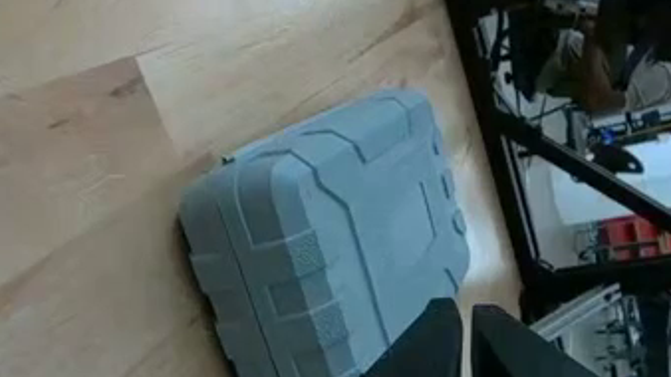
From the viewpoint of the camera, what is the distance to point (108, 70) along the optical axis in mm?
220

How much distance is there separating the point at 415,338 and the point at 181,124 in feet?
0.592

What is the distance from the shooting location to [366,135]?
276 mm

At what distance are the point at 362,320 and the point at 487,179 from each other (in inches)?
19.30

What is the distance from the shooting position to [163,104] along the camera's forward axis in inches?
9.54

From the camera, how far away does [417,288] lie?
0.294 metres

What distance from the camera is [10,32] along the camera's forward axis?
190 mm

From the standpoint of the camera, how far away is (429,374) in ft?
0.243

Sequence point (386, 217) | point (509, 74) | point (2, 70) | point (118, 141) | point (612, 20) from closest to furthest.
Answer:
point (2, 70)
point (118, 141)
point (386, 217)
point (612, 20)
point (509, 74)

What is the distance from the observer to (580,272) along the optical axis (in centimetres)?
74.4

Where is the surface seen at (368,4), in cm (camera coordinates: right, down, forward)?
(2.4, -13.0, 46.2)

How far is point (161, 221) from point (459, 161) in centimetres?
41.7

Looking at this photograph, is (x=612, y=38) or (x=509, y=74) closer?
(x=612, y=38)

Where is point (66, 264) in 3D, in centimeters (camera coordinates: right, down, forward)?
(-7.6, 2.2, 18.9)

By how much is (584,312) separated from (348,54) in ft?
1.546

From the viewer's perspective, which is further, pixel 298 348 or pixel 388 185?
pixel 388 185

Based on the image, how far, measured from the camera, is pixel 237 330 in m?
0.233
